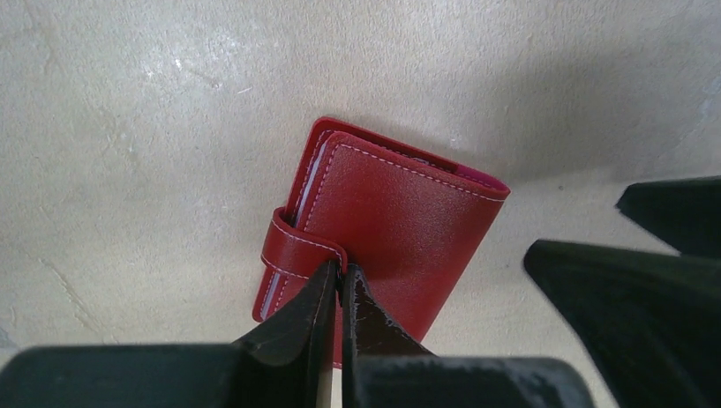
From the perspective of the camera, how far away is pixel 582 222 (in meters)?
0.163

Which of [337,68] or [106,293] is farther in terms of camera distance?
[106,293]

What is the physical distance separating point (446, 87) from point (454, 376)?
12.3cm

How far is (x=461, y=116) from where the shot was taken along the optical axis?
14.3cm

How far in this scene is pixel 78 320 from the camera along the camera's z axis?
184 millimetres

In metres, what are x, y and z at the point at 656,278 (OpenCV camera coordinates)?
(0.068, 0.017, 0.085)

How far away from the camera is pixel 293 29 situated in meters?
0.129

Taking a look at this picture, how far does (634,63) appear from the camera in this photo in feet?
0.443

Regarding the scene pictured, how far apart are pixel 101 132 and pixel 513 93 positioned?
0.155m

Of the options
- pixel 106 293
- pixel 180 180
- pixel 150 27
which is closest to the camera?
pixel 150 27

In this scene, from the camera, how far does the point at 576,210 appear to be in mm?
161

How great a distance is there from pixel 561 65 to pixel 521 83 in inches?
0.58

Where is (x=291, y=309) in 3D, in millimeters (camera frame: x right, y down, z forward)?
(-18, 27, 96)

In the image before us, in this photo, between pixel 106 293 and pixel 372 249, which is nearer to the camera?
pixel 372 249

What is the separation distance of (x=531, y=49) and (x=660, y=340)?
0.321 ft

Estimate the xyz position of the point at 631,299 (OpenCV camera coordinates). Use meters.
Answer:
(0.067, 0.024, 0.092)

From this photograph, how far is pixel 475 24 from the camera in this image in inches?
5.07

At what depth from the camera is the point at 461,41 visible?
0.431 feet

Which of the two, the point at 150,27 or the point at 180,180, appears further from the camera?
the point at 180,180

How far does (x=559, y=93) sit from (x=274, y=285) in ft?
0.431

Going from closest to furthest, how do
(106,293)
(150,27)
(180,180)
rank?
(150,27) < (180,180) < (106,293)

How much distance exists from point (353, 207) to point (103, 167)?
10.1 centimetres

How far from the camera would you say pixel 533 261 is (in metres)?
0.121
